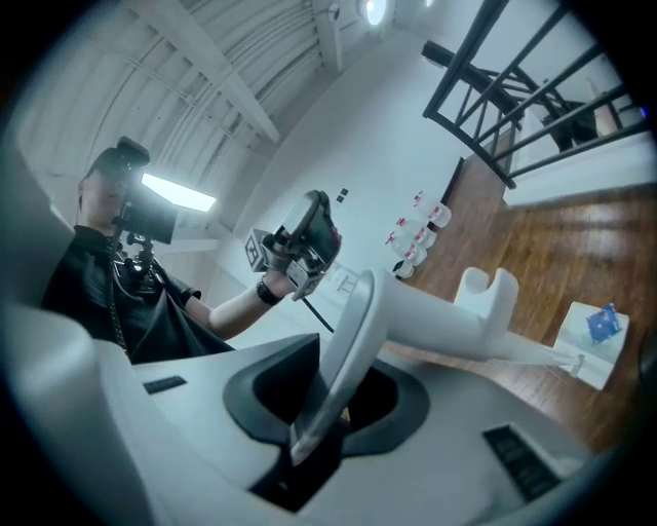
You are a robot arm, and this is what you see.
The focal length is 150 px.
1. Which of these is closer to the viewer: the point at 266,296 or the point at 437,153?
The point at 266,296.
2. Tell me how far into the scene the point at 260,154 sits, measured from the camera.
Roughly 2.08 m.
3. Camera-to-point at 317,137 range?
Roughly 1.98 m.
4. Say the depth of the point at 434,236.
Roughly 1.78 m.
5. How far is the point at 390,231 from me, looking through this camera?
Roughly 2.08 m.
